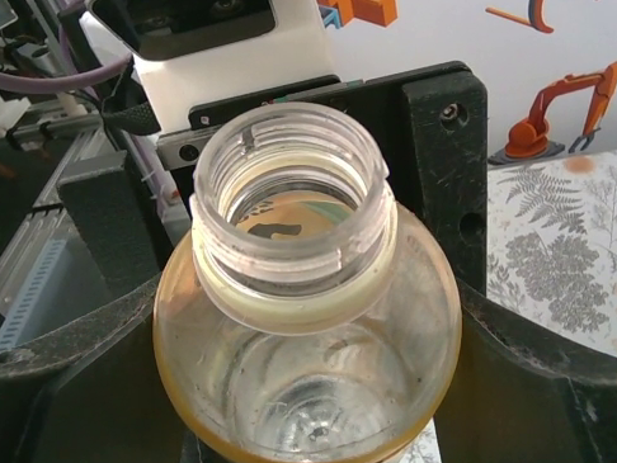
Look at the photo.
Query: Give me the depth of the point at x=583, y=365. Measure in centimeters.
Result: 7.0 centimetres.
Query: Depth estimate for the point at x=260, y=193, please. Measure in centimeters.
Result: 10.6 centimetres.
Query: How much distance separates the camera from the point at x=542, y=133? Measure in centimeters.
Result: 78.6 centimetres.
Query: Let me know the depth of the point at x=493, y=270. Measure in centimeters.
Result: 63.1 centimetres.
